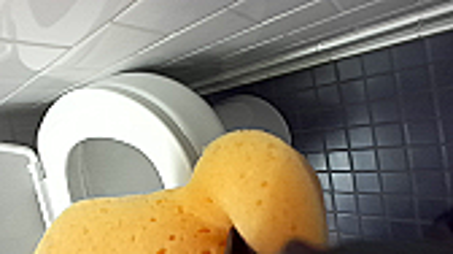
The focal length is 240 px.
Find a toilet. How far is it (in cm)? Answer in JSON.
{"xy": [130, 128], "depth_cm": 28.1}
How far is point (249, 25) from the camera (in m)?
0.30
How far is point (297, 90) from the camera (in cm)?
60.2
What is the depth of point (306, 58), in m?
0.55
